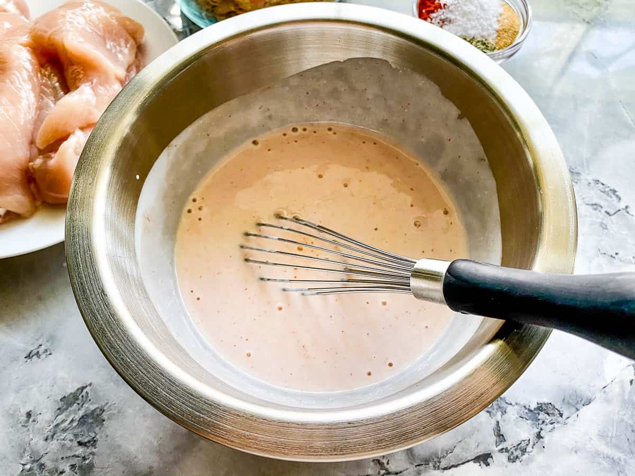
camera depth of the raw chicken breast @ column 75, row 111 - 53.4cm
